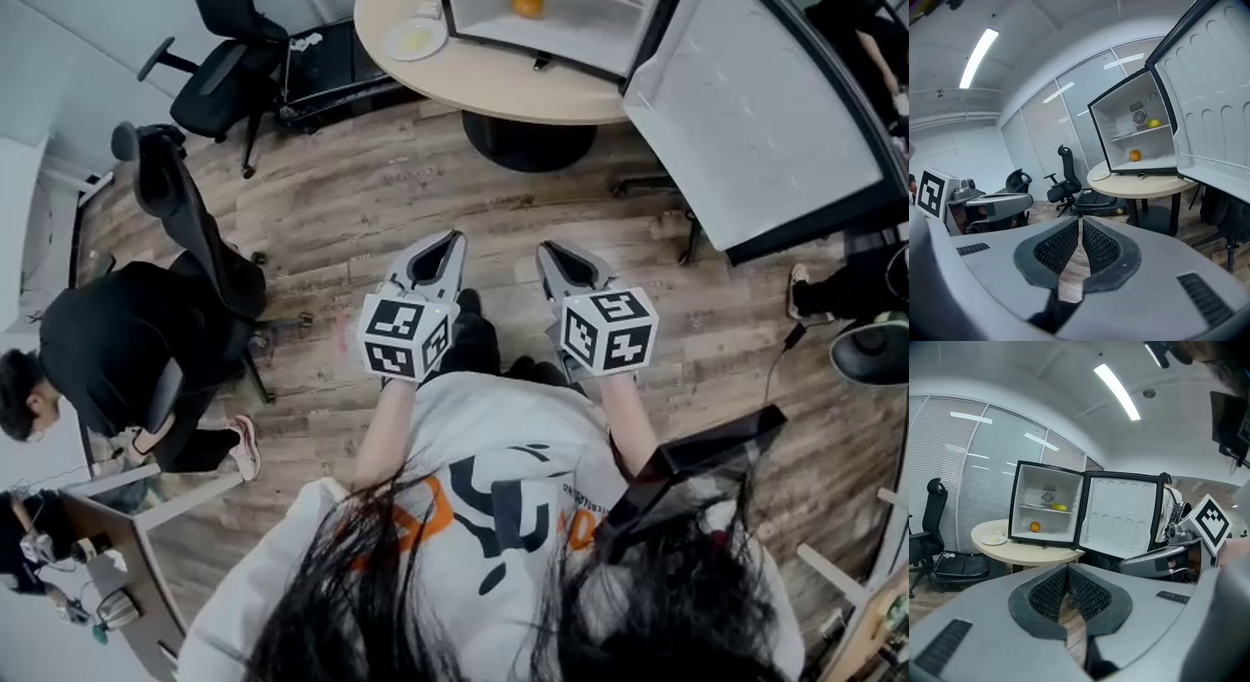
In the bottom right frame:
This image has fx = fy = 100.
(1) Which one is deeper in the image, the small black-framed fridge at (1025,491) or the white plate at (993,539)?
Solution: The small black-framed fridge.
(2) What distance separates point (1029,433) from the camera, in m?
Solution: Roughly 1.28 m.
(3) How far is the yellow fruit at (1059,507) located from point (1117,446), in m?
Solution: Roughly 3.24 m.
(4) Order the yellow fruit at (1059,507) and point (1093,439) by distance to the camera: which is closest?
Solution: The yellow fruit at (1059,507).
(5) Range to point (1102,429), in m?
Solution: Roughly 2.61 m.
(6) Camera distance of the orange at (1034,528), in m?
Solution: Roughly 0.60 m.
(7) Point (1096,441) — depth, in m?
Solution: Roughly 2.49 m.
